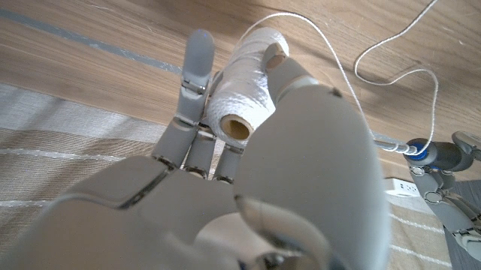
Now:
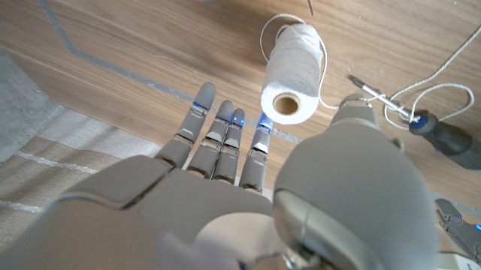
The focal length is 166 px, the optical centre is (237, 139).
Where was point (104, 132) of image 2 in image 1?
[47, 106]
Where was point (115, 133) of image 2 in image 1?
[63, 106]
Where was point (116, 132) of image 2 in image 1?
[64, 105]
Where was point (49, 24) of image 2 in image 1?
out of view
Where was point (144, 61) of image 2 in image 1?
[75, 12]
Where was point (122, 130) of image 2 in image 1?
[71, 102]
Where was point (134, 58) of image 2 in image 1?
[59, 9]
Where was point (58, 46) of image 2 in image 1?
out of view
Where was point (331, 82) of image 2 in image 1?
[307, 39]
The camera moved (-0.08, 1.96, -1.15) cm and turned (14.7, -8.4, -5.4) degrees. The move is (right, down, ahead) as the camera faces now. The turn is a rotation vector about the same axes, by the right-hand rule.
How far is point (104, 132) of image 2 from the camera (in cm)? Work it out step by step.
Same point in image 1: (47, 106)
Lens distortion: small
Without the rotation = (47, 106) rotated by (-14.7, 8.4, 5.4) degrees = (101, 137)
Shift in y = 137 - 132 = 5 px, too small to triangulate
Depth by eye ≈ 49.9 cm
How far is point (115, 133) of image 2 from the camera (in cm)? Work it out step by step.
Same point in image 1: (63, 106)
Lens distortion: small
Without the rotation = (63, 106) rotated by (-14.7, 8.4, 5.4) degrees = (112, 138)
Shift in y = 138 - 133 = 5 px, too small to triangulate
Depth by eye ≈ 50.5 cm
